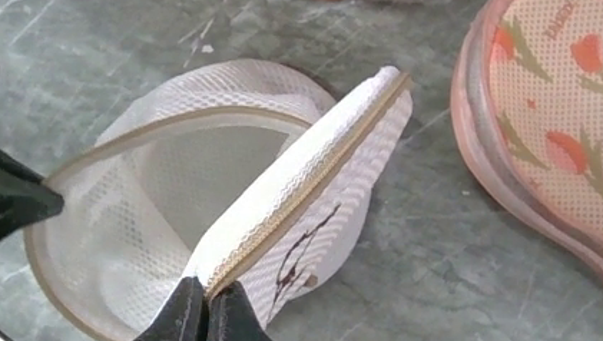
What is the true 3D distance from pixel (407, 199) to pixel (122, 68) (cm)?
=> 22.7 centimeters
What is the true 3D distance from pixel (49, 284) to pixel (70, 80) (cm)?
=> 17.0 centimeters
What is the true 3D distance from pixel (282, 66) to pixel (5, 174) (cm)?
=> 19.4 centimeters
Relative to the camera, is pixel (5, 174) nearer than pixel (70, 80)? (yes/no)
=> yes
Which sits further from the lens, pixel (122, 68) or pixel (88, 162)?
=> pixel (122, 68)
Identify the one closer to the camera: pixel (49, 284) or pixel (282, 66).
=> pixel (49, 284)
Guess how far pixel (407, 199) is from the lens. I need it in cm.
=> 40.2 centimeters
